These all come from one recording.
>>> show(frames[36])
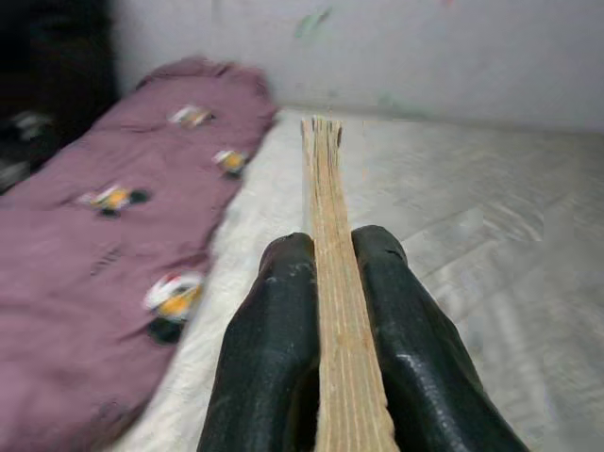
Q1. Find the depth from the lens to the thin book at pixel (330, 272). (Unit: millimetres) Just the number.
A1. 77

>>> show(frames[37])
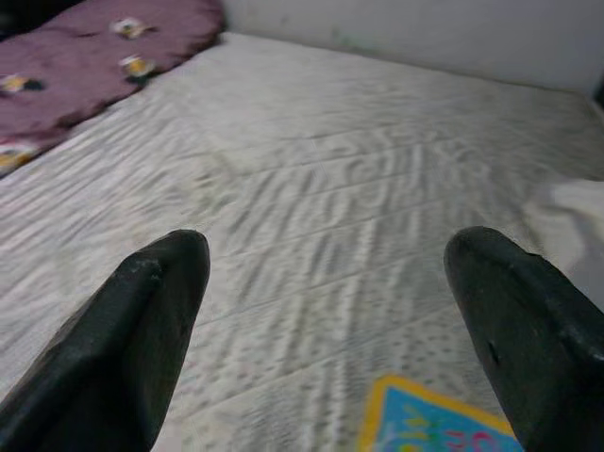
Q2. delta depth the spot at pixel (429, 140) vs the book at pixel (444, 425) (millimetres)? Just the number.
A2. 494

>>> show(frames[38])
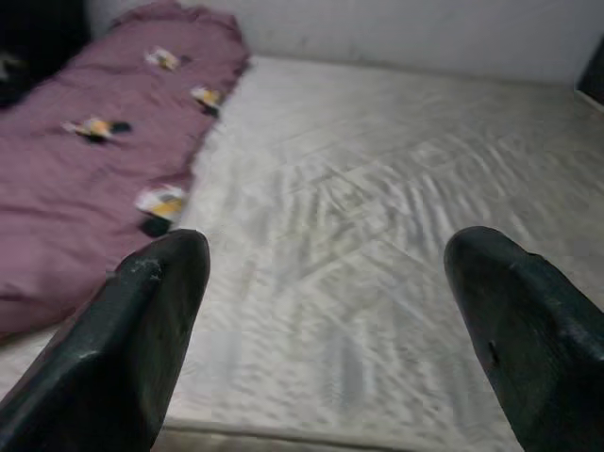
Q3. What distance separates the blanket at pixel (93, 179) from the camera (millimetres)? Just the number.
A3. 713

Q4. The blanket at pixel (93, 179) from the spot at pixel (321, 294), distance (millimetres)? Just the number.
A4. 478

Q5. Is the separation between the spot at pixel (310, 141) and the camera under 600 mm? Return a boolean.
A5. False

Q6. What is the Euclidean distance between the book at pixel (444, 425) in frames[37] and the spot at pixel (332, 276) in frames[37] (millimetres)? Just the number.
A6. 231

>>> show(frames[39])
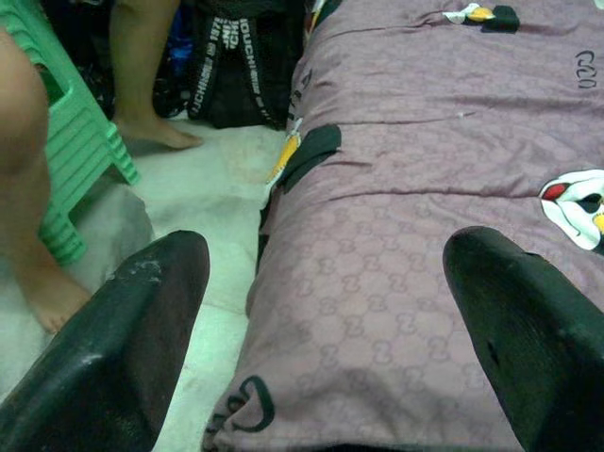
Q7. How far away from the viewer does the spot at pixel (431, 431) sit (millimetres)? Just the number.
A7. 229

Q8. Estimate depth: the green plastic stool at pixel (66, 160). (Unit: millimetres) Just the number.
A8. 820

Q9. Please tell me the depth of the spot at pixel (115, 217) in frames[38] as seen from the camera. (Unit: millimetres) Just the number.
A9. 632

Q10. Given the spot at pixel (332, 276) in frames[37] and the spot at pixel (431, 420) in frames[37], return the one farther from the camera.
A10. spot at pixel (332, 276) in frames[37]

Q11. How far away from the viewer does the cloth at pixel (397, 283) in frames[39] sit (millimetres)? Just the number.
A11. 274

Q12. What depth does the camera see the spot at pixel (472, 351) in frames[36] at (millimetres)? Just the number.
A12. 550

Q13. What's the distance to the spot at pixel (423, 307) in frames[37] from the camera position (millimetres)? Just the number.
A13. 529

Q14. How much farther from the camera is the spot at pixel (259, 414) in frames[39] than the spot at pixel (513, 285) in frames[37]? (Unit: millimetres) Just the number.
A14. 193

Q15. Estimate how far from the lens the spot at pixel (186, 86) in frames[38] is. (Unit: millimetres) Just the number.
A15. 1056

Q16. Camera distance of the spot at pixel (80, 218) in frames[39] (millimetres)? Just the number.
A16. 915

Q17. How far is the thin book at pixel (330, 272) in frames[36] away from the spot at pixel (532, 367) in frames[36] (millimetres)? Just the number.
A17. 584

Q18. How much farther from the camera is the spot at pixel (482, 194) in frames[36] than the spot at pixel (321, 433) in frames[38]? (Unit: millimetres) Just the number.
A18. 522

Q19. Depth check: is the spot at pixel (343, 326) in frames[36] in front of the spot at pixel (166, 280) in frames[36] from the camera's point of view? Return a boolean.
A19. True

